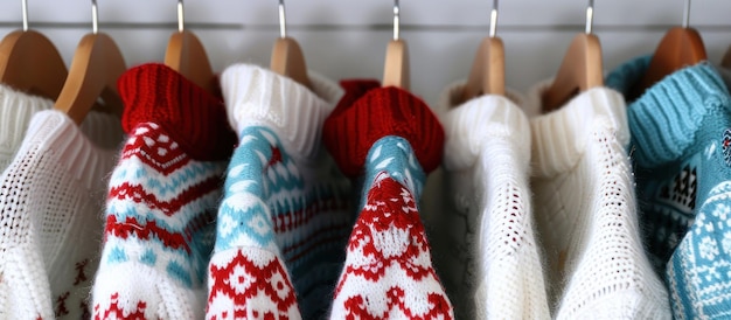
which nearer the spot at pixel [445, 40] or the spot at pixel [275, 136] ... the spot at pixel [275, 136]
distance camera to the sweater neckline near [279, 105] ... 1.39 m
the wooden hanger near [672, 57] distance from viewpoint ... 1.55 m
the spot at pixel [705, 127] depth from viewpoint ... 1.34 m
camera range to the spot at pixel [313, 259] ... 1.46 m
